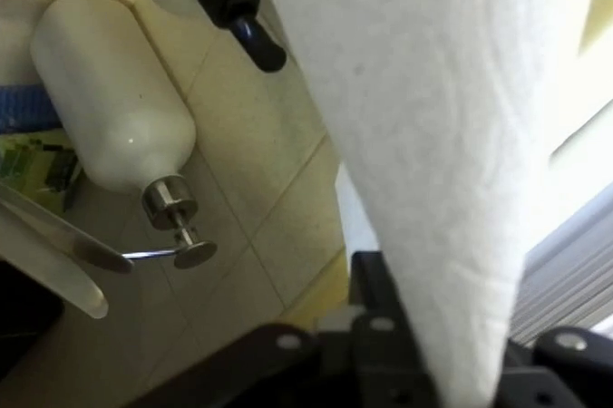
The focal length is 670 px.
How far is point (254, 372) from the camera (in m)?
0.11
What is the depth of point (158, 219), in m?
0.41
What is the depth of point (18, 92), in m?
0.50
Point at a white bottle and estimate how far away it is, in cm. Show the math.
Position in the image: (112, 91)
Edge pixels: (77, 155), (184, 103)
Size in pixels = √((184 - 77)² + (155 - 103)²) = 119 px
True size ≈ 7.8 cm
Distance from the camera = focal length · true size / size in pixels = 670 · 7.8 / 119 = 43.9 cm
